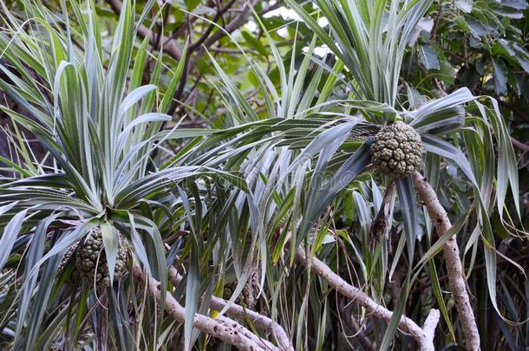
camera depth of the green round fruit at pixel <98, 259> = 3.48 metres
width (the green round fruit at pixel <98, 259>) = 0.18 metres
